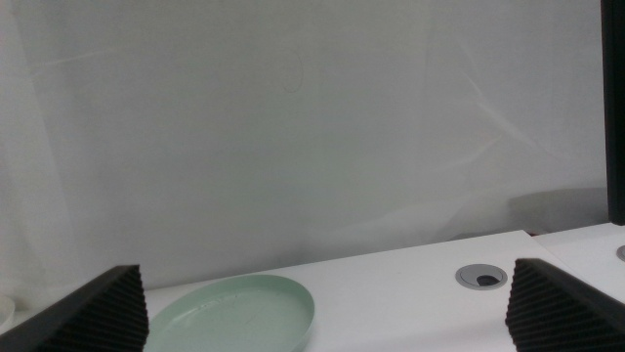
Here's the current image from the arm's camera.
How far to the left or right of where the gripper is pointing is the round grommet at [479, 277]?
From here, 7.4 inches to the right.
Compute the distance along the gripper's forward axis from the finger tips to the round grommet at [479, 277].
Close to 13.6 inches.
